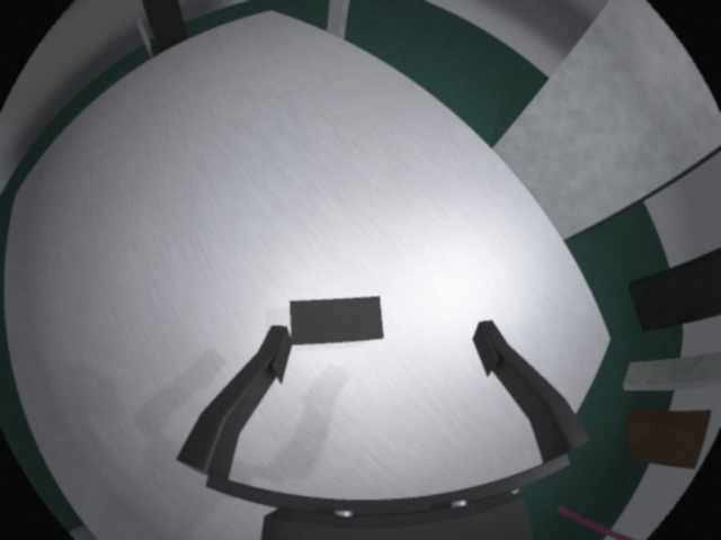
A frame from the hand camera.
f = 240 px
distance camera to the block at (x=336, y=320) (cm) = 19
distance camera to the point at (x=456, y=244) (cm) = 26
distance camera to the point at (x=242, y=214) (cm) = 23
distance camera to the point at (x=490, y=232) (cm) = 27
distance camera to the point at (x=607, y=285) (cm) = 110
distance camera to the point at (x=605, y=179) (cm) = 66
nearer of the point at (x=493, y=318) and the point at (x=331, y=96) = point at (x=493, y=318)
